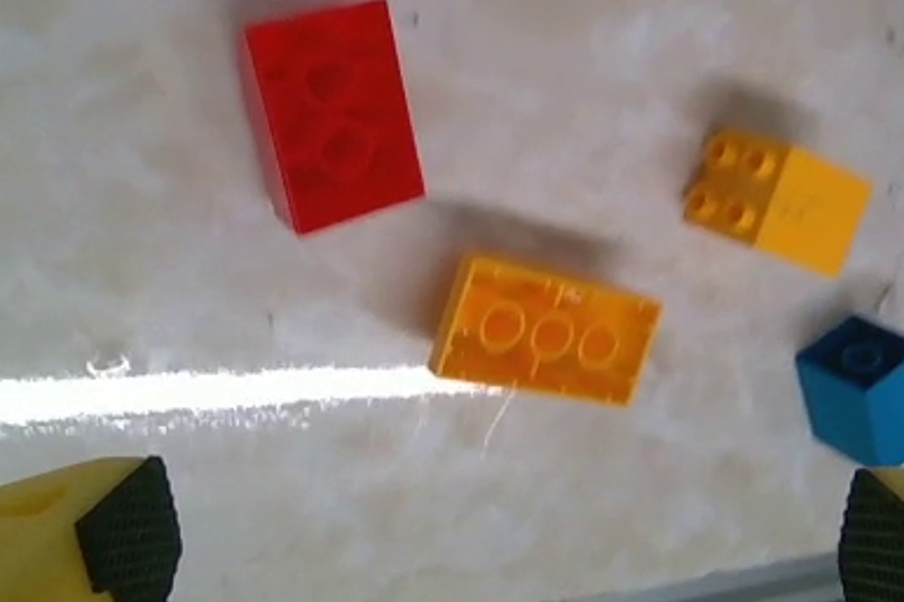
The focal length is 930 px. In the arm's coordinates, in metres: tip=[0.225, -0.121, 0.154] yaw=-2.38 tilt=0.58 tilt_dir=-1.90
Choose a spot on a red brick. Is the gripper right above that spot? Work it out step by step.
Red brick: pixel (331, 113)
Where the gripper would land: (200, 213)
Offset right in the picture ≈ 0.025 m
Offset up in the picture ≈ 0.025 m
Picture right, in the arm's axes = (cos(yaw), sin(yaw)) = (cos(-2.38), sin(-2.38)) = (-0.724, -0.690)
Picture up, in the arm's axes = (-sin(yaw), cos(yaw)) = (0.690, -0.724)
Move = offset right × picture right + offset up × picture up = 0.025 × (-0.724, -0.690) + 0.025 × (0.690, -0.724) = (-0.001, -0.035) m
Target = tip + move = (0.225, -0.121) + (-0.001, -0.035) = (0.224, -0.156) m
Distance to move = √((-0.001)² + (-0.035)²) = 0.035 m
Lined up (within 0.02 m)? 0.035 ≥ 0.02, so no
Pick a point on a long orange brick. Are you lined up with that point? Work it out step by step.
Long orange brick: pixel (544, 329)
Where the gripper would land: (200, 213)
Offset right in the picture ≈ 0.082 m
Offset up in the picture ≈ -0.037 m
Picture right, in the arm's axes = (cos(yaw), sin(yaw)) = (cos(-2.38), sin(-2.38)) = (-0.724, -0.690)
Picture up, in the arm's axes = (-sin(yaw), cos(yaw)) = (0.690, -0.724)
Move = offset right × picture right + offset up × picture up = 0.082 × (-0.724, -0.690) + (-0.037) × (0.690, -0.724) = (-0.085, -0.030) m
Target = tip + move = (0.225, -0.121) + (-0.085, -0.030) = (0.140, -0.151) m
Distance to move = √((-0.085)² + (-0.030)²) = 0.090 m
Lined up (within 0.02 m)? 0.090 ≥ 0.02, so no
